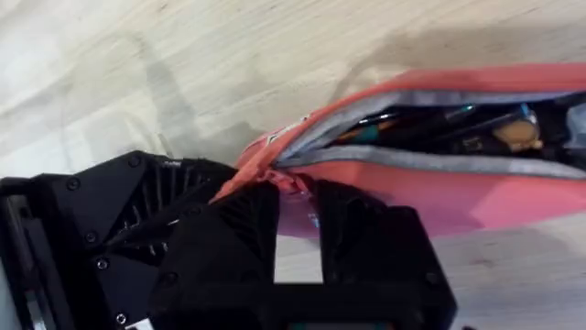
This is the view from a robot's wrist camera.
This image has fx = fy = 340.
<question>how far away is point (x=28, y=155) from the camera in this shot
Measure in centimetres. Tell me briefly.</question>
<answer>Around 39.8 centimetres.</answer>
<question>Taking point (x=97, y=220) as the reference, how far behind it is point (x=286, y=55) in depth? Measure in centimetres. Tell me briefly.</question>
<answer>Roughly 8.8 centimetres farther from the camera.</answer>
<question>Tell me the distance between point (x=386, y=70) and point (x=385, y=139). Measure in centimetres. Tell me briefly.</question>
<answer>Straight line: 5.7 centimetres.</answer>
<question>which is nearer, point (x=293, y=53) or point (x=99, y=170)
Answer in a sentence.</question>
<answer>Point (x=99, y=170) is closer to the camera.</answer>
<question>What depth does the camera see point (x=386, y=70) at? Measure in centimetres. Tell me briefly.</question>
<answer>Maybe 23.8 centimetres.</answer>
